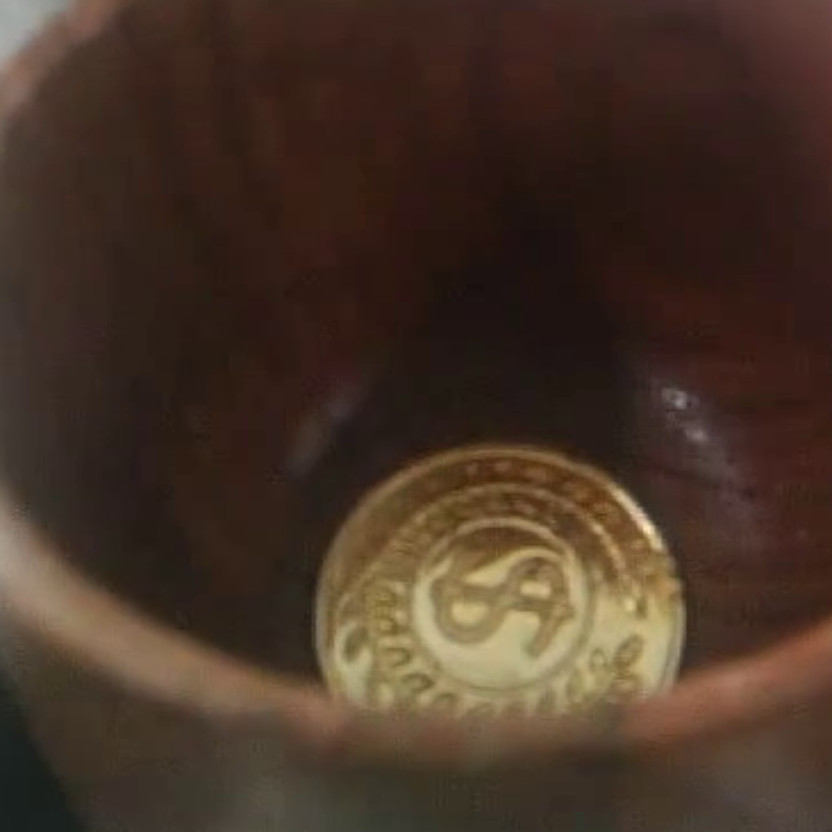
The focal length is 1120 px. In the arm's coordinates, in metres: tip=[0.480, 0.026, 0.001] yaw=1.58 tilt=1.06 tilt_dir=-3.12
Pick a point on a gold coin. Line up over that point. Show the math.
Gold coin: at (498, 583)
Spot straight below the gripper: (513, 603)
Gap right in the picture ≈ -0.001 m
Gap up in the picture ≈ -0.002 m
Picture right, in the arm's axes = (cos(yaw), sin(yaw)) = (cos(1.58), sin(1.58)) = (-0.009, 1.000)
Picture up, in the arm's axes = (-sin(yaw), cos(yaw)) = (-1.000, -0.009)
Move = gap right * picture right + gap up * picture up = -0.001 * (-0.009, 1.000) + (-0.002) * (-1.000, -0.009) = (0.002, -0.001) m
New position = tip + move = (0.480, 0.026) + (0.002, -0.001) = (0.482, 0.025) m
Distance to move = sqrt(0.002^2 + (-0.001)^2) = 0.002 m
Already lined up (within 0.02 m)? 0.002 < 0.02, so yes
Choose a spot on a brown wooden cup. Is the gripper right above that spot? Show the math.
Brown wooden cup: at (617, 169)
Spot straight below the gripper: (513, 603)
Gap right in the picture ≈ 0.010 m
Gap up in the picture ≈ 0.028 m
Picture right, in the arm's axes = (cos(yaw), sin(yaw)) = (cos(1.58), sin(1.58)) = (-0.009, 1.000)
Picture up, in the arm's axes = (-sin(yaw), cos(yaw)) = (-1.000, -0.009)
Move = gap right * picture right + gap up * picture up = 0.010 * (-0.009, 1.000) + 0.028 * (-1.000, -0.009) = (-0.028, 0.010) m
New position = tip + move = (0.480, 0.026) + (-0.028, 0.010) = (0.452, 0.036) m
Distance to move = sqrt((-0.028)^2 + 0.010^2) = 0.030 m
Lined up (within 0.02 m)? 0.030 >= 0.02, so no
